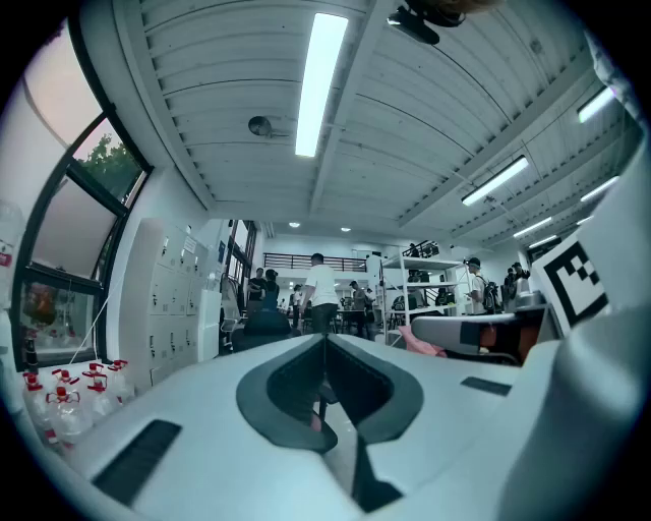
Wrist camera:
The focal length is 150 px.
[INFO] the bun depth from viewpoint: Not in frame.
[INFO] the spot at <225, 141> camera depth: 1.4 metres.
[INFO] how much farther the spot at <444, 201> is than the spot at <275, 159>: 0.7 metres.
